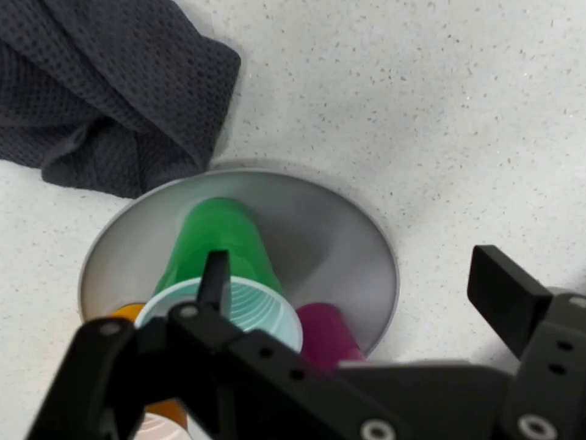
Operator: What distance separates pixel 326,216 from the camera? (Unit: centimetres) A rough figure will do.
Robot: 35
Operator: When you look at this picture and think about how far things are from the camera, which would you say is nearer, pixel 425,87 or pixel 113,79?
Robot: pixel 113,79
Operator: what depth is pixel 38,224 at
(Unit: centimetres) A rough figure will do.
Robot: 32
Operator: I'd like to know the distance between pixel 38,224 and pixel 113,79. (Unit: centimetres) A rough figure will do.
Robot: 16
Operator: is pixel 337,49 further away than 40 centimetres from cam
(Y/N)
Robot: N
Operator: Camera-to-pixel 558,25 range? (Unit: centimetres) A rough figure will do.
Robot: 30
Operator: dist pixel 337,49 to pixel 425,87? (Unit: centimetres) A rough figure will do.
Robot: 7
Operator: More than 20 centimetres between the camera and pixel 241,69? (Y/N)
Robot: Y
